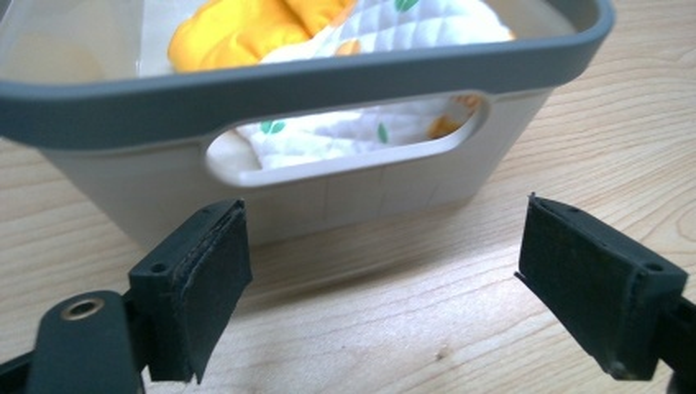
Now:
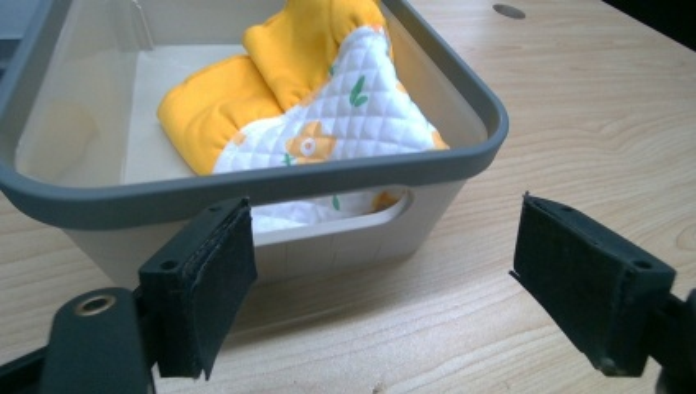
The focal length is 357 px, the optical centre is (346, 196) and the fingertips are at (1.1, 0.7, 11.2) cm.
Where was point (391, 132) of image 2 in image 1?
[454, 33]
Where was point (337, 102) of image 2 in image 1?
[378, 12]
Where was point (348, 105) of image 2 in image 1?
[393, 11]
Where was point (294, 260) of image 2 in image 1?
[336, 202]
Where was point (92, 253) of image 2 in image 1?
[91, 192]
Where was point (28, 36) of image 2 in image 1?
out of view
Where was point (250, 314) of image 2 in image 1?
[285, 271]
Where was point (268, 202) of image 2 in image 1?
[299, 113]
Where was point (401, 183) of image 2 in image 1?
[476, 87]
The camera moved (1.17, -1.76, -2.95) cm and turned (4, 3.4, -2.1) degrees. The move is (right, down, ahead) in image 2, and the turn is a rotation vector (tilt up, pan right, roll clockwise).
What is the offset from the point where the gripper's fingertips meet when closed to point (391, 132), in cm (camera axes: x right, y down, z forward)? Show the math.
In image 1: (454, 33)
Lens distortion: small
With the camera's turn undone = (454, 33) rotated by (-4, -3.4, 2.1) degrees = (434, 68)
Shift in y = 68 - 132 = -64 px
Pixels from centre = 68 - 196 = -128 px
Depth = (focal length * move down - pixels from centre * move ahead) / shift = (357 * (-1.76) - (-128) * (-2.95)) / (-64) = (-628.32 - 377.6) / (-64) = -1005.92 / (-64) = 15.7 cm
Right of the camera = (x - centre x) * depth / focal length = (391 - 346) * 15.7 / 357 = 2.0 cm
Down from the camera = (y - centre y) * depth / focal length = (132 - 196) * 15.7 / 357 = -2.8 cm
Offset = (right, down, depth) - fingertips = (2.0, -2.8, 15.7) - (1.1, 0.7, 11.2) = (0.9, -3.5, 4.5) cm
Between the fingers? no
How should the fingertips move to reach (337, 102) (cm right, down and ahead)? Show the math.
In image 1: (378, 12)
Lens distortion: small
With the camera's turn undone = (378, 12) rotated by (-4, -3.4, 2.1) degrees = (362, 44)
Shift in y = 44 - 102 = -58 px
Pixels from centre = 44 - 196 = -152 px
Depth = (focal length * move down - pixels from centre * move ahead) / shift = (357 * (-1.76) - (-152) * (-2.95)) / (-58) = (-628.32 - 448.4) / (-58) = -1076.72 / (-58) = 18.6 cm
Right of the camera = (x - centre x) * depth / focal length = (337 - 346) * 18.6 / 357 = -0.5 cm
Down from the camera = (y - centre y) * depth / focal length = (102 - 196) * 18.6 / 357 = -4.9 cm
Offset = (right, down, depth) - fingertips = (-0.5, -4.9, 18.6) - (1.1, 0.7, 11.2) = (-1.6, -5.6, 7.4) cm
Between the fingers? no
